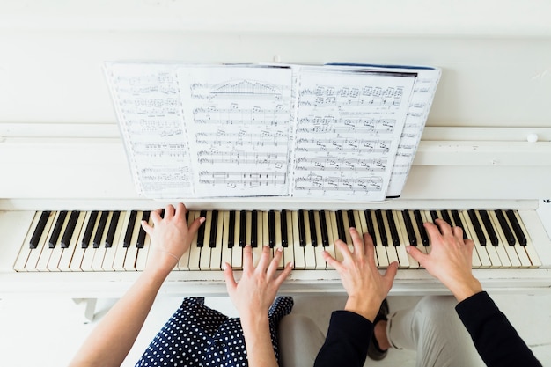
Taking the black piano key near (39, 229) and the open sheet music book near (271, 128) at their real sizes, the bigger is the open sheet music book.
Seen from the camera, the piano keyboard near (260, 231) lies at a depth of 1.3 meters.
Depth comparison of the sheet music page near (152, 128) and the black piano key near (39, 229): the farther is the black piano key.
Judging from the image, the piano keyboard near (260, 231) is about 1.2 meters long.
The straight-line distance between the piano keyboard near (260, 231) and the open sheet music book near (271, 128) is 0.3 meters.
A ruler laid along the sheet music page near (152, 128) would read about 0.3 meters.
